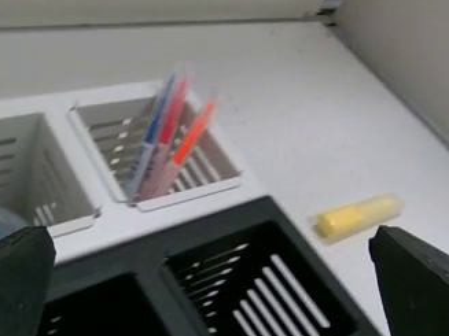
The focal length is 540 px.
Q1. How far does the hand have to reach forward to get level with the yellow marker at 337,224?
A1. 7.6 in

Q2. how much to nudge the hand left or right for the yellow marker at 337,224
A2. 4.0 in to the right

